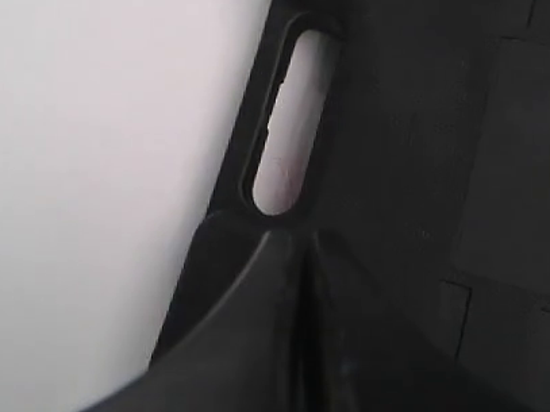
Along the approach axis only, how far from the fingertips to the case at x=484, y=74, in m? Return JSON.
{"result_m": 0.163}
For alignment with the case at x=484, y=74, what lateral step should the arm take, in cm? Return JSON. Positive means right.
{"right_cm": 7.9}
